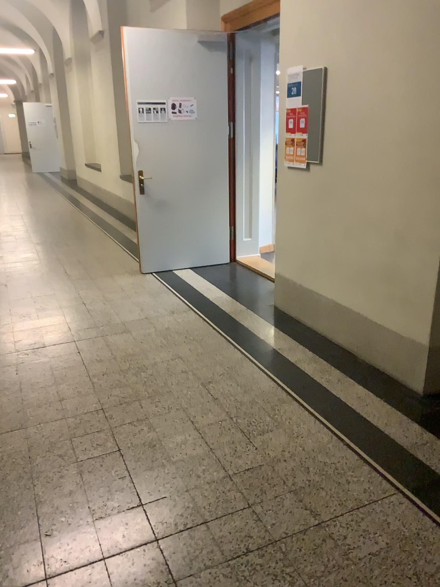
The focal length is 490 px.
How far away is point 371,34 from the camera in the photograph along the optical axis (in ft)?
8.96

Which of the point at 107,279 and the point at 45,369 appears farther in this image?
the point at 107,279

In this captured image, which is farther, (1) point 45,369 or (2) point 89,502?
(1) point 45,369

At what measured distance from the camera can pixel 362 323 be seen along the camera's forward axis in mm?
3186

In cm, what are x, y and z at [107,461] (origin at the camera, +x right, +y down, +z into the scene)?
(-52, 81, 228)

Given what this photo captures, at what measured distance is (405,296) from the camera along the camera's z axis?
278 centimetres

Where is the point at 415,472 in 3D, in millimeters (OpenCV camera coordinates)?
(868, 821, 2156)

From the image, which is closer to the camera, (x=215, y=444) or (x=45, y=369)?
(x=215, y=444)

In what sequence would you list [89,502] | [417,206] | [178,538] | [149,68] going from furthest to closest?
[149,68]
[417,206]
[89,502]
[178,538]

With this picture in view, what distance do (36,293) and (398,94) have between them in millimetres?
3463

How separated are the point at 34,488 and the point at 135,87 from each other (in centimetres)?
381

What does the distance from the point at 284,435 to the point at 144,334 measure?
1553 mm

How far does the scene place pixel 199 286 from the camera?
15.4 ft

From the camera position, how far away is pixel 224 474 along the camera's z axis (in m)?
2.17

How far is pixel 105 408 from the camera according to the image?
2.70 meters

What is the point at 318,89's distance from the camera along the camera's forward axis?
3.27 m

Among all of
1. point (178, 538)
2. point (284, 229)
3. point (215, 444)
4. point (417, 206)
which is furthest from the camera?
point (284, 229)

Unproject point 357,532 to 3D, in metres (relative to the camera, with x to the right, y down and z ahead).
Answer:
(0.53, 0.93, 1.85)

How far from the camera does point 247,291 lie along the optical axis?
458 centimetres

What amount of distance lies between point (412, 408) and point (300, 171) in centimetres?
184

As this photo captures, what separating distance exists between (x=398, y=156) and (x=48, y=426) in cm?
238

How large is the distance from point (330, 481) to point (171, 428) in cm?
83

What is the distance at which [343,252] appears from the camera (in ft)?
10.7
